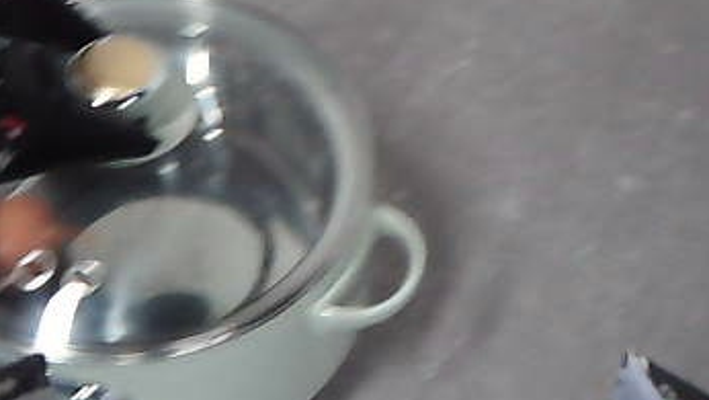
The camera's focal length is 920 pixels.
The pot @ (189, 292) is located 40.8 centimeters from the end effector's fingertips.
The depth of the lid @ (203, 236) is 55.8 centimeters.
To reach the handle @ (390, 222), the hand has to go right.
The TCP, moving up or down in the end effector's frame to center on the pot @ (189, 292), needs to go 17.1 centimeters down.
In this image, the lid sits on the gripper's left.
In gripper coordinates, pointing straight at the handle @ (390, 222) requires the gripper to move down.
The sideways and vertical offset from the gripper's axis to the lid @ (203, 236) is 8.1 centimeters left and 15.2 centimeters down.
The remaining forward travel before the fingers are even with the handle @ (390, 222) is 31.1 centimeters.
